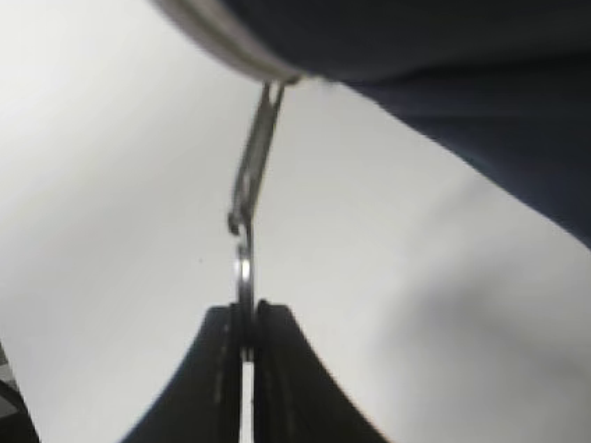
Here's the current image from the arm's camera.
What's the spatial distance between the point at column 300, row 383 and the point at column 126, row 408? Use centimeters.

13.4 centimeters

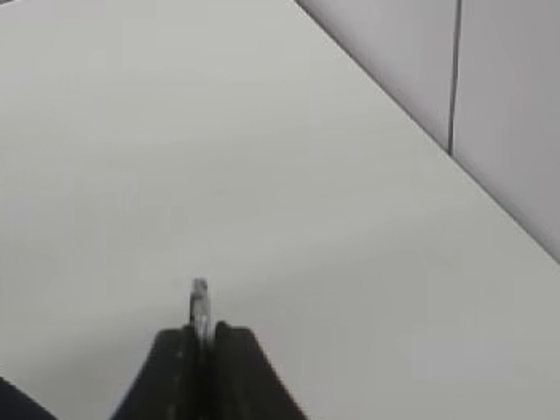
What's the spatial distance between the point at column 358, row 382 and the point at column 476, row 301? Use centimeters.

8.1 centimeters

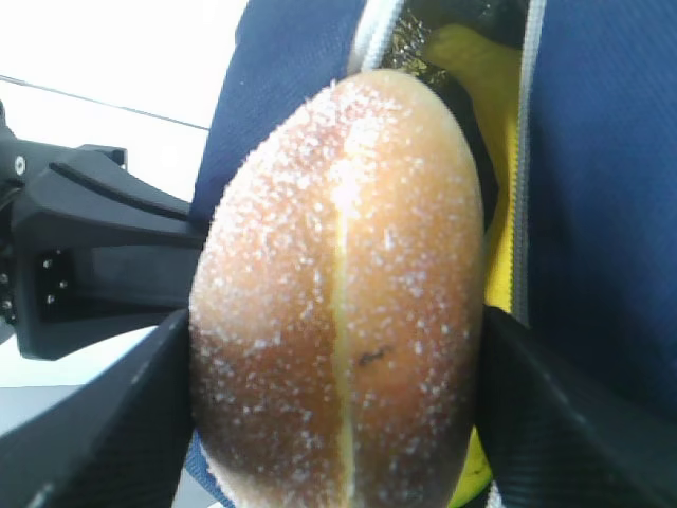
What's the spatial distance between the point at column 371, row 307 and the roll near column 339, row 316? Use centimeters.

0.6 centimeters

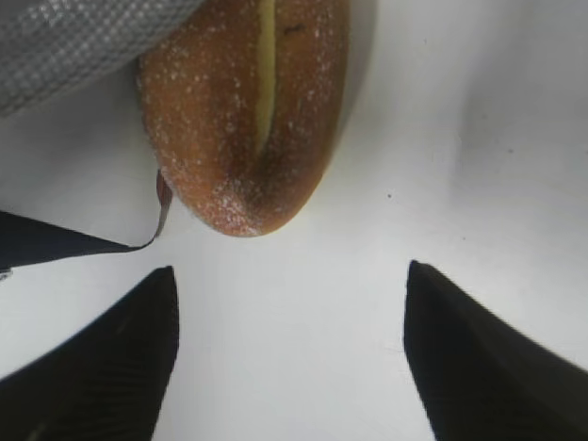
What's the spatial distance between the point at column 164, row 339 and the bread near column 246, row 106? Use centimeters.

6.6 centimeters

